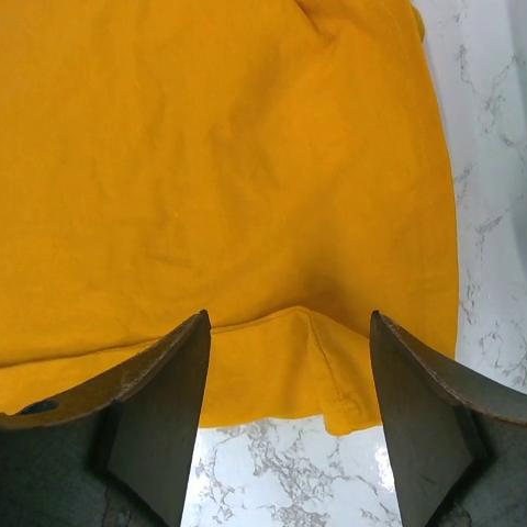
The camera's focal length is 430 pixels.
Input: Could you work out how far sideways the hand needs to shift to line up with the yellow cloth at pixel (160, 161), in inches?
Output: 3.0 in left
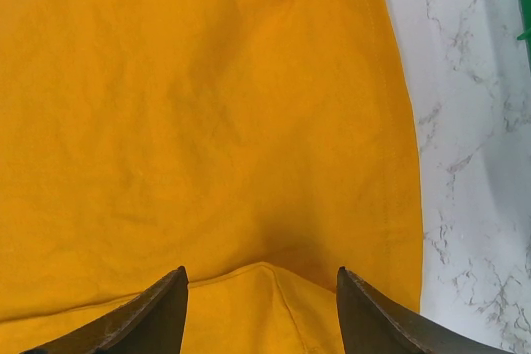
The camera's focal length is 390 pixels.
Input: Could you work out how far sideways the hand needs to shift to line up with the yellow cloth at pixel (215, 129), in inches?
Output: 1.1 in left
